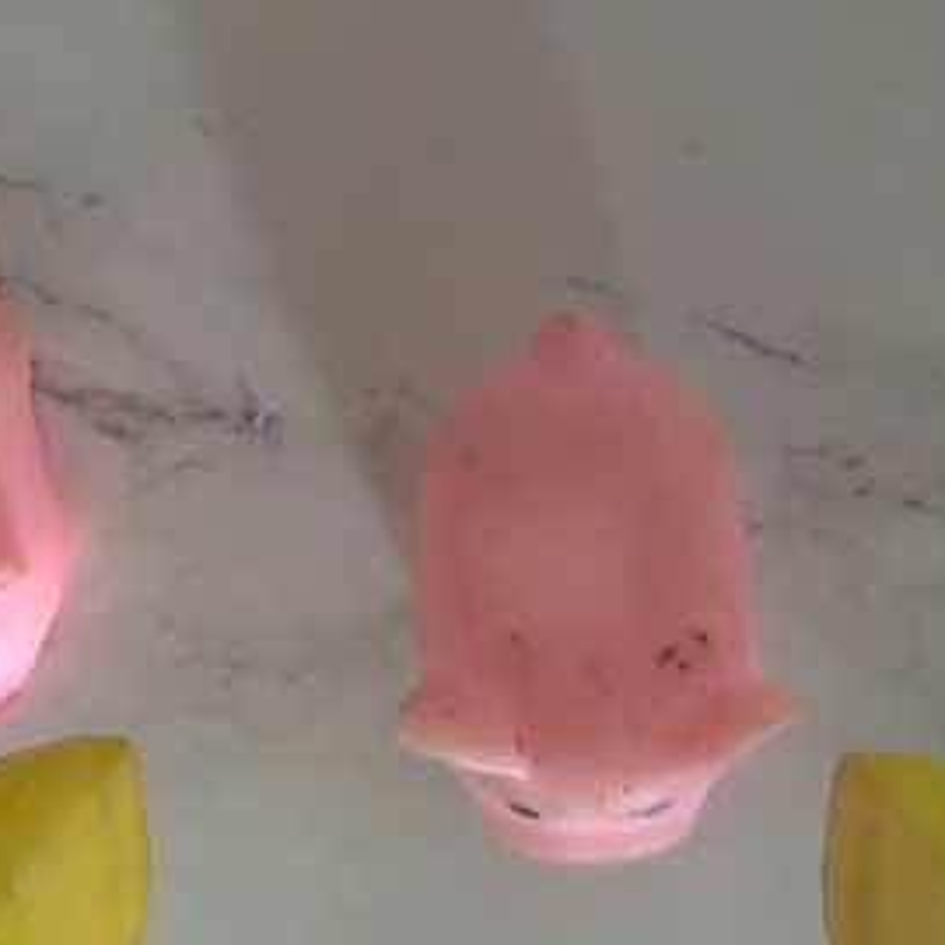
What does the pink pig at column 579, row 593 measure across?
(A) 3.7 centimetres
(B) 2.3 centimetres
(C) 1.4 centimetres
(D) 0.8 centimetres
(A)
